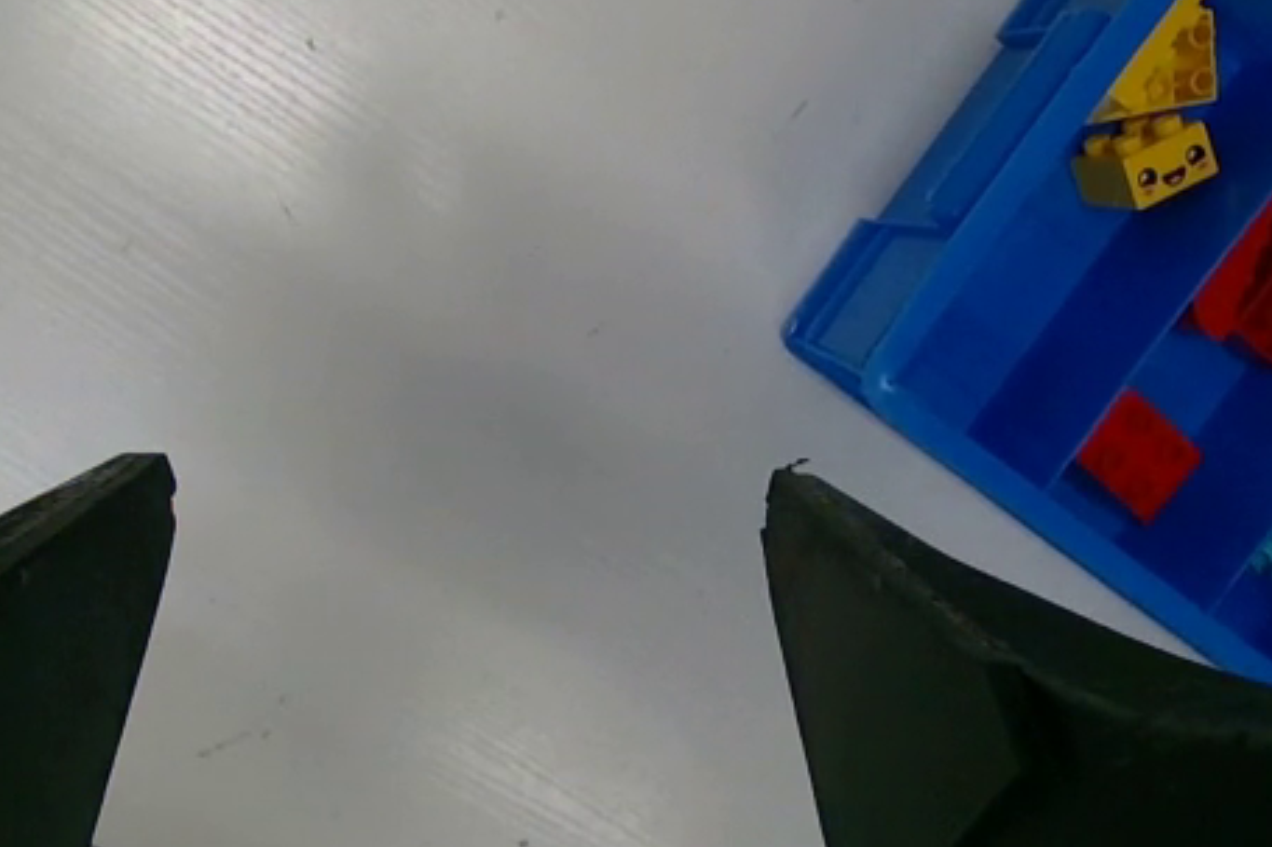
Which side should I shove the red lego at [1136, 454] from, right or left, so it slides out of the frame across the closer side edge?

Left

To look directly at the red lego at [1136, 454], should a person facing the camera head-on turn right or left?

Left

